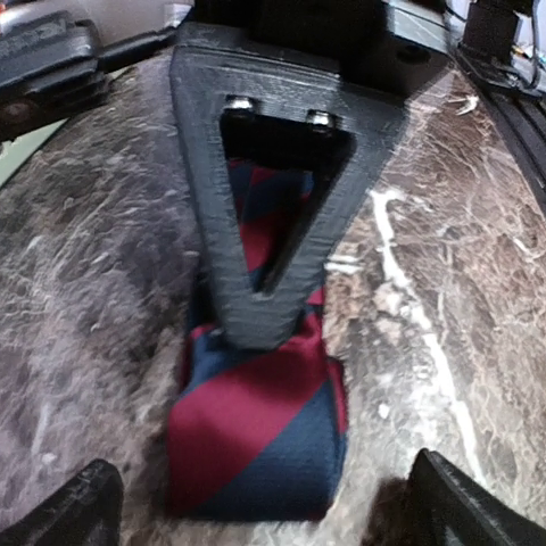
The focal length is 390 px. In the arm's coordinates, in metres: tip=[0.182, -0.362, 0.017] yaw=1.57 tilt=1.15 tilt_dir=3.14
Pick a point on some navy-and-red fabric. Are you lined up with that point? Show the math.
Navy-and-red fabric: pixel (258, 421)
Going straight down, the gripper lands at: (266, 481)
Error right in the picture ~ -0.002 m
Error up in the picture ~ 0.010 m
Picture right, in the arm's axes = (cos(yaw), sin(yaw)) = (cos(1.57), sin(1.57)) = (0.001, 1.000)
Picture up, in the arm's axes = (-sin(yaw), cos(yaw)) = (-1.000, 0.001)
Move = error right * picture right + error up * picture up = -0.002 * (0.001, 1.000) + 0.010 * (-1.000, 0.001) = (-0.010, -0.002) m
New position = tip + move = (0.182, -0.362) + (-0.010, -0.002) = (0.172, -0.364) m
Distance to move = sqrt((-0.010)**2 + (-0.002)**2) = 0.010 m
Lined up (within 0.02 m)? 0.010 < 0.02, so yes
